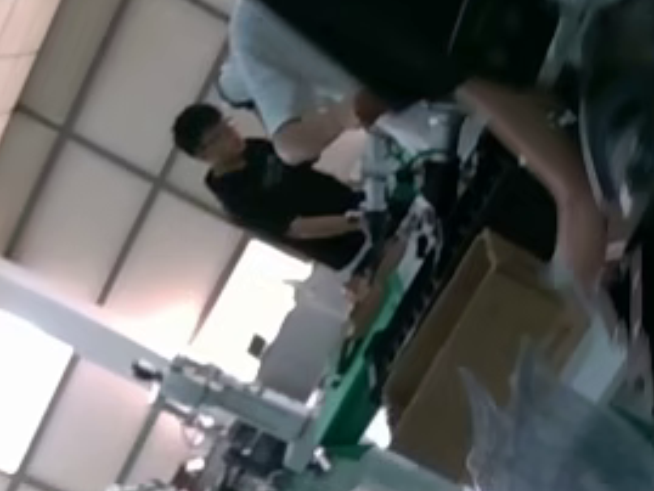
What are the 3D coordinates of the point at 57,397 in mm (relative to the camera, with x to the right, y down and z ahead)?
(-1994, 1157, 7488)

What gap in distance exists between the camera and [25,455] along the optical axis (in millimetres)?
7572

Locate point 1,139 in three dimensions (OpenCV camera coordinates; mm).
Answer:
(-2345, -744, 7626)

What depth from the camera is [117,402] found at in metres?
7.468

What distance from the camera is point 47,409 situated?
7500mm

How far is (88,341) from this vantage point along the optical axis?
292.33 inches

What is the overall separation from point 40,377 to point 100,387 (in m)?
0.461

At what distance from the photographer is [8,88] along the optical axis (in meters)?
7.421

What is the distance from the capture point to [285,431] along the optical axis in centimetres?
690.5

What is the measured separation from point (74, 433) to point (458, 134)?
20.493 ft

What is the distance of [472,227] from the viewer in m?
1.622

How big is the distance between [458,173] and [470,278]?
0.474 metres

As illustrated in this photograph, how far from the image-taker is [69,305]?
7430 millimetres

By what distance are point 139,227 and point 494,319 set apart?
6576 millimetres

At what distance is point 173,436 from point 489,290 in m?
6.492

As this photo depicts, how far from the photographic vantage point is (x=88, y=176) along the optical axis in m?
7.635

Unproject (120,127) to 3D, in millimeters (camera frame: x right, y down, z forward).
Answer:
(-1494, -849, 7590)
